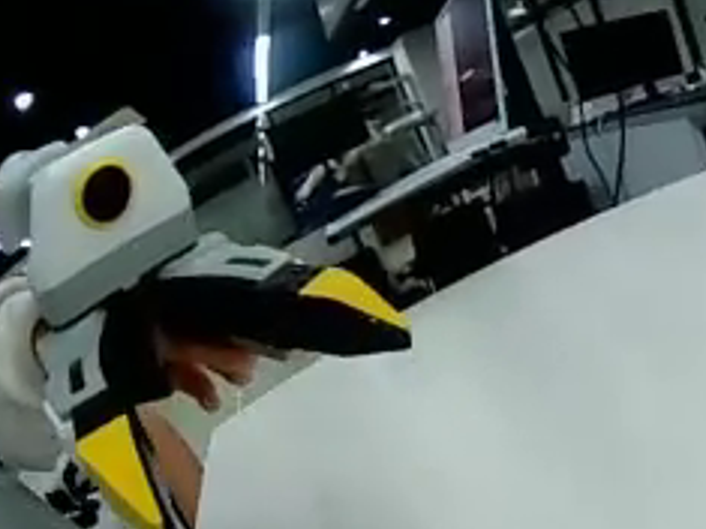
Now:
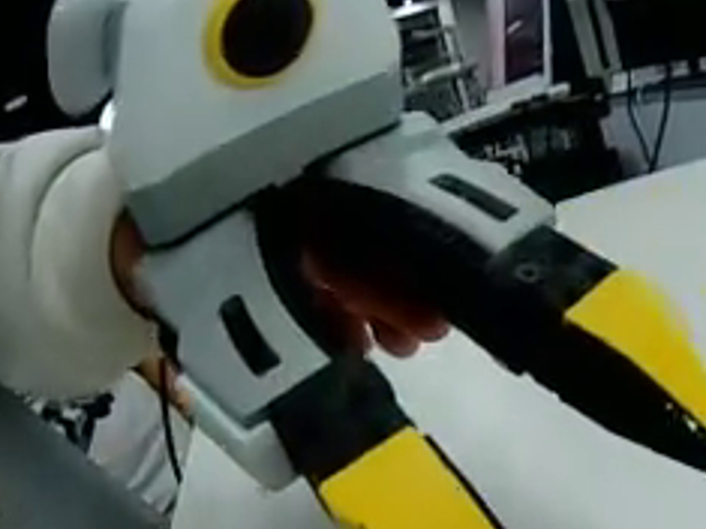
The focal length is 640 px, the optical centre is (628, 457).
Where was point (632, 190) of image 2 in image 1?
[590, 230]
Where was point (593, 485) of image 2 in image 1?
[576, 524]
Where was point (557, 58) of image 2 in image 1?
[511, 102]
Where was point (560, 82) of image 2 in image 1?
[516, 126]
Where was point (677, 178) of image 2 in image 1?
[631, 213]
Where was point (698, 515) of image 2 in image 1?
out of view
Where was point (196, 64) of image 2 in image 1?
moved
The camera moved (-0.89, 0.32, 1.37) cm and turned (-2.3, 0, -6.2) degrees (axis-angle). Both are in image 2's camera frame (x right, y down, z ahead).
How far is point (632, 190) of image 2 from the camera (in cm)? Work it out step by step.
Match in image 1: (590, 230)
Lens distortion: too large to triangulate
Estimated depth ≈ 59.6 cm
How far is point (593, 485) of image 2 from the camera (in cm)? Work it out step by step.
Match in image 1: (576, 524)
Lens distortion: small
With the camera's turn undone = (576, 524) rotated by (2.3, 0, 6.2) degrees = (571, 492)
Disparity in x = 571 − 593 = -22 px
Pixels from centre = 571 − 628 = -57 px
Depth = (focal length × move right − pixels from centre × move ahead) / disparity = (640 × (-0.89) − (-57) × 1.37) / (-22) = (-569.6 − (-78.09)) / (-22) = -491.51 / (-22) = 22.3 cm
